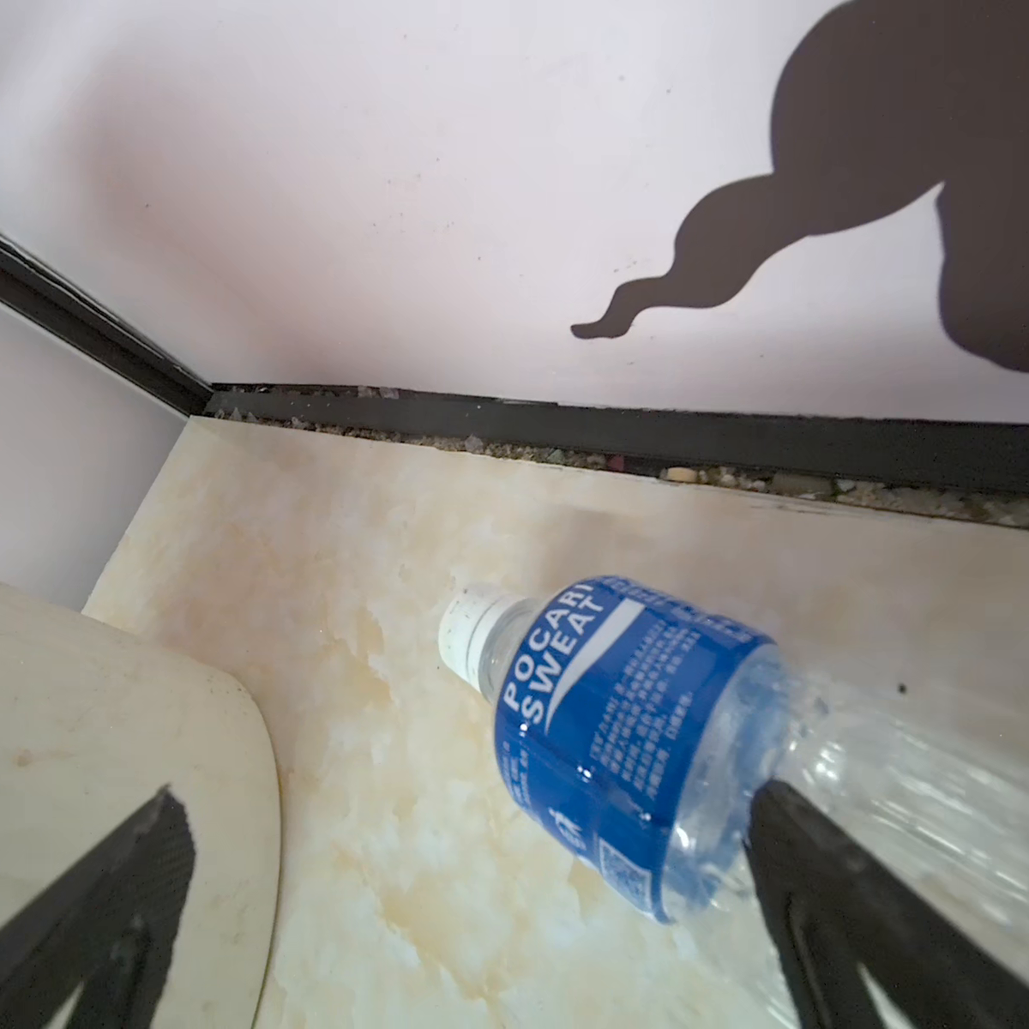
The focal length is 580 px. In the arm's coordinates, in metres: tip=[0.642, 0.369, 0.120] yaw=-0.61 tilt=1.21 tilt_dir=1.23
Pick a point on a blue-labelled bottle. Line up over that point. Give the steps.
Blue-labelled bottle: at (621, 740)
Spot straight below the gripper: (576, 848)
Error right in the picture ≈ 0.017 m
Error up in the picture ≈ 0.016 m
Picture right, in the arm's axes = (cos(yaw), sin(yaw)) = (cos(-0.61), sin(-0.61)) = (0.820, -0.573)
Picture up, in the arm's axes = (-sin(yaw), cos(yaw)) = (0.573, 0.820)
Move = error right × picture right + error up × picture up = 0.017 × (0.820, -0.573) + 0.016 × (0.573, 0.820) = (0.023, 0.003) m
New position = tip + move = (0.642, 0.369) + (0.023, 0.003) = (0.665, 0.372) m
Distance to move = √(0.023² + 0.003²) = 0.023 m
Already lined up (within 0.02 m)? 0.023 ≥ 0.02, so no
